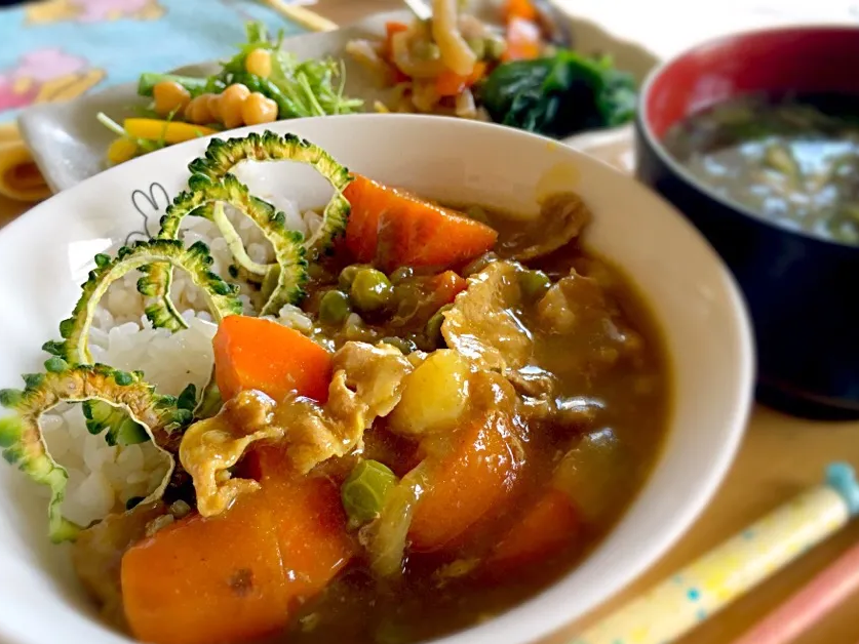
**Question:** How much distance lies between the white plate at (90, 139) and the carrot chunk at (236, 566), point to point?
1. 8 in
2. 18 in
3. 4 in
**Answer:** 1

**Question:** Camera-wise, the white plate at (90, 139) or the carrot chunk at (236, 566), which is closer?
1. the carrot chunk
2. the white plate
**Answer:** 1

